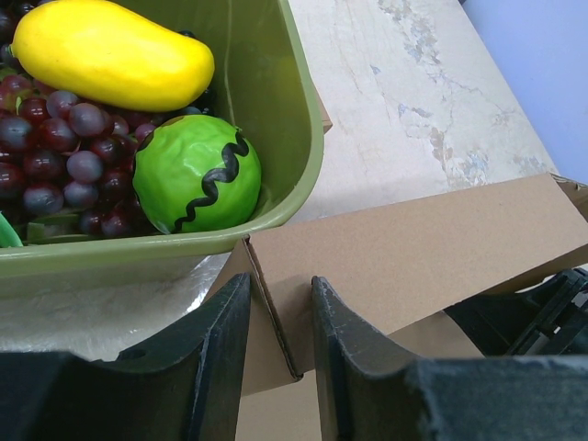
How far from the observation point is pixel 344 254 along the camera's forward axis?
0.161 meters

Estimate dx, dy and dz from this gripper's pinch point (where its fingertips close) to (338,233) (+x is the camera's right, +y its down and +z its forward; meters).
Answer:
(0.026, -0.020, 0.017)

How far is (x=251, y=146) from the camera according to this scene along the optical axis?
237 mm

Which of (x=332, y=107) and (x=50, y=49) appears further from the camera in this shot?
(x=332, y=107)

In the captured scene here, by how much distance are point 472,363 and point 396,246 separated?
0.145 m

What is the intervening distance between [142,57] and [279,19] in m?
0.092

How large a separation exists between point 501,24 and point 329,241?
79.6 cm

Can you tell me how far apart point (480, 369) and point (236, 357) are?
3.55 inches

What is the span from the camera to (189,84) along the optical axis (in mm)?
250

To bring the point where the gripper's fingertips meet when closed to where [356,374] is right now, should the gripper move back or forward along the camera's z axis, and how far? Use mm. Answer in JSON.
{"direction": "back", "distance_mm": 108}

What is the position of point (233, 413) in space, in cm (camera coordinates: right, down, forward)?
(-2.0, 5.7, 10.7)

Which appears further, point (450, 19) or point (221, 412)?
point (450, 19)

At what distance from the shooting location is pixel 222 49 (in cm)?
28.9

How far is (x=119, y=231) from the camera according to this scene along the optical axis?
0.244m

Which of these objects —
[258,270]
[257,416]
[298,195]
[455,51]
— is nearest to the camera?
[258,270]

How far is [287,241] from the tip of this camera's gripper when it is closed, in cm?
1.8

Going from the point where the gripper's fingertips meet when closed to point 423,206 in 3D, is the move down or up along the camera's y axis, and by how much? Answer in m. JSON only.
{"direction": "up", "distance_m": 0.034}

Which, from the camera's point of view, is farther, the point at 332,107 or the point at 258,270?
the point at 332,107

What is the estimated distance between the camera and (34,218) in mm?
242

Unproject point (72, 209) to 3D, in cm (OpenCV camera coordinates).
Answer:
(-15.7, -0.9, 24.5)

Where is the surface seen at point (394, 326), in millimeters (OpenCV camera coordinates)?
(41, 44, 153)

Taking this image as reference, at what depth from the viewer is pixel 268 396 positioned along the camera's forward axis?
302mm

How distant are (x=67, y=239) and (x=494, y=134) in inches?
24.67

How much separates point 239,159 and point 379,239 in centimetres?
9.8

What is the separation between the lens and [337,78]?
0.477 meters

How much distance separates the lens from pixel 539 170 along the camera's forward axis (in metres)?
0.625

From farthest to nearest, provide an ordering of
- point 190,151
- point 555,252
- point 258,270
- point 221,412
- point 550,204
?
point 550,204 → point 555,252 → point 190,151 → point 258,270 → point 221,412
